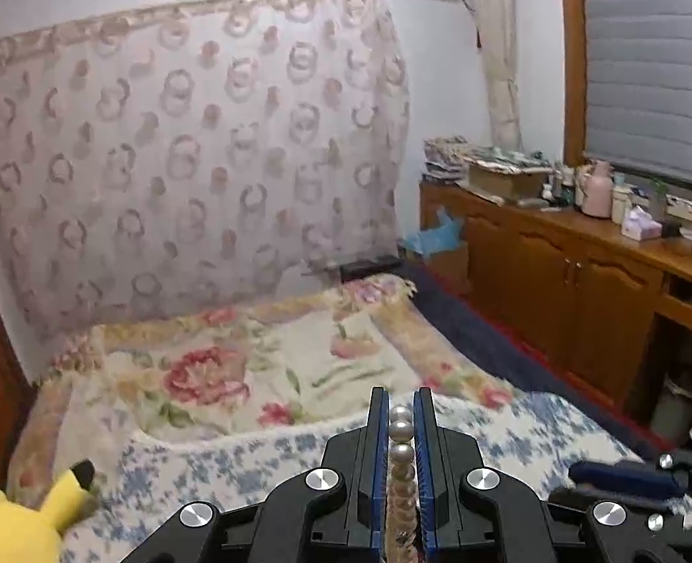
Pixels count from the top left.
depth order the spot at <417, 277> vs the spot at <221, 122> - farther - the spot at <221, 122>
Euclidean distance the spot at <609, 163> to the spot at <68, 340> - 2.38 m
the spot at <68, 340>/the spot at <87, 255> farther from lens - the spot at <87, 255>
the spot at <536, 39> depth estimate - 1.71 m
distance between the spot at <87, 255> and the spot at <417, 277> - 1.61 m
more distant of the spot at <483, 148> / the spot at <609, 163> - the spot at <483, 148>
